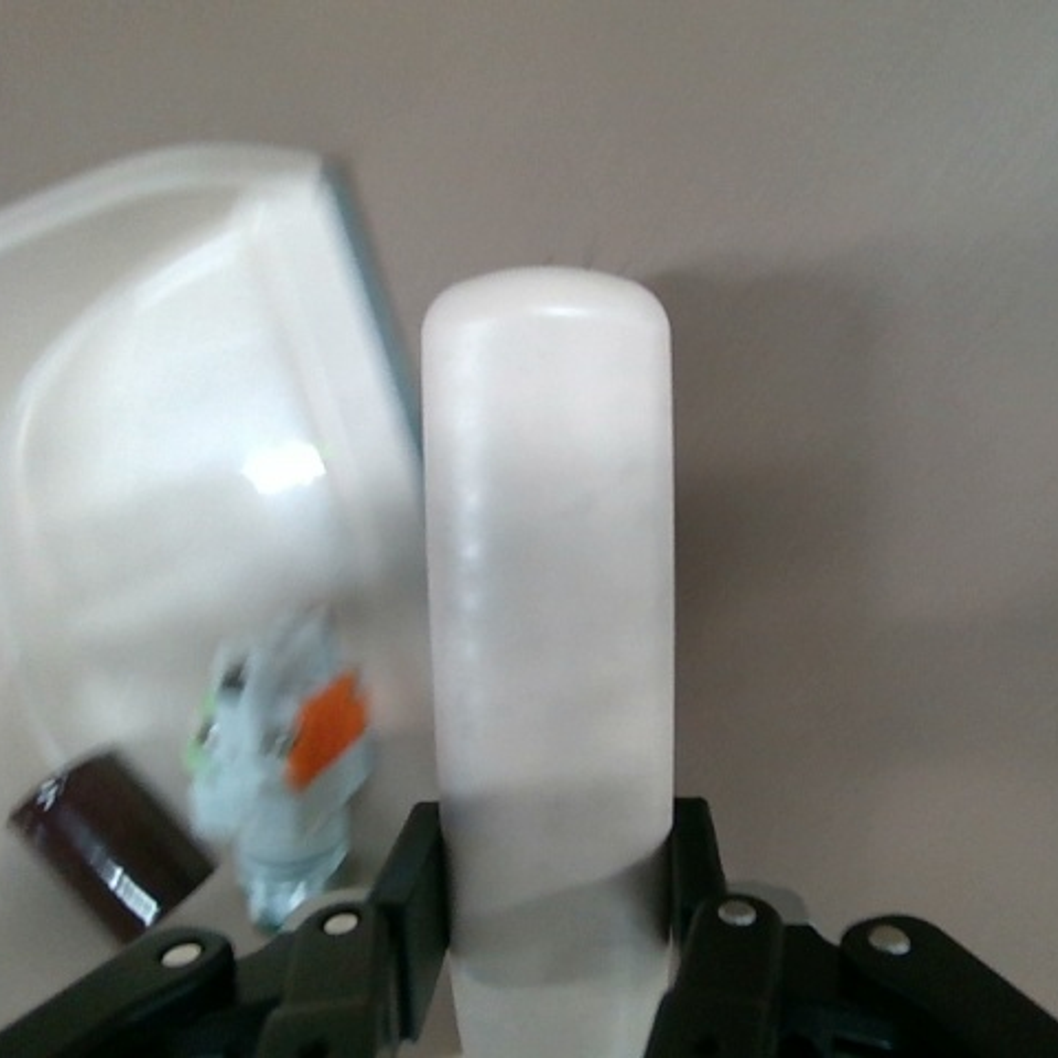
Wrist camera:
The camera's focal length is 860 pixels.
Judging by eye, the cylinder @ (102,838) is 25cm from the camera.
Judging by eye, the component @ (281,761) is 22cm from the camera.
Judging by eye, the beige brush @ (547,576) is 13cm from the camera.
